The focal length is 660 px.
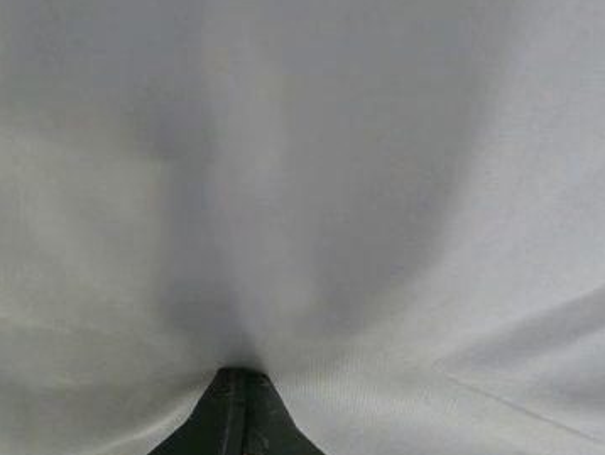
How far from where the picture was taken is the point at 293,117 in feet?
0.318

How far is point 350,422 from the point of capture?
5.55 inches

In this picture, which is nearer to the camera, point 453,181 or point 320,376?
point 453,181

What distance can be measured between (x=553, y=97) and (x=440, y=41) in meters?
0.020

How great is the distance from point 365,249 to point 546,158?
3.1 cm

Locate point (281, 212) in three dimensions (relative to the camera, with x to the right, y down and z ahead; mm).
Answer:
(-4, -2, 107)

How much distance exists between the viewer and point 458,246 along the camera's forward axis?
113 mm

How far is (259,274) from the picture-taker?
11.4 centimetres

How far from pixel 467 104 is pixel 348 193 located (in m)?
0.022

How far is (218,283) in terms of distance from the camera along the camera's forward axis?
116 millimetres

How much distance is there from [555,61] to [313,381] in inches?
2.89

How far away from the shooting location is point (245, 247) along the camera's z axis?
4.36 inches

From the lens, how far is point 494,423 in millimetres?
145

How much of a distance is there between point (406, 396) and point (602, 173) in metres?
0.059

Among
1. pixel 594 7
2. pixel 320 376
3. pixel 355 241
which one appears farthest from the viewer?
pixel 320 376

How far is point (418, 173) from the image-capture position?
10.4 cm

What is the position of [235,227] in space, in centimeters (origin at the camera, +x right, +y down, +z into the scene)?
(-1.1, 0.0, 10.8)

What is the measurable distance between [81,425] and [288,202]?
72 mm

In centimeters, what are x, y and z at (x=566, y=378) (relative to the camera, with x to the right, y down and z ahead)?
(5.4, 3.1, 13.6)

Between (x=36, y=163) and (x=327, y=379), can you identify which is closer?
(x=36, y=163)

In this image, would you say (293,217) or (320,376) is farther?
(320,376)

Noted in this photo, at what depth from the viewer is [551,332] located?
0.422 ft

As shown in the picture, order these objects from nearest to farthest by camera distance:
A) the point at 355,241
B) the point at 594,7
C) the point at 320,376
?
the point at 594,7 < the point at 355,241 < the point at 320,376
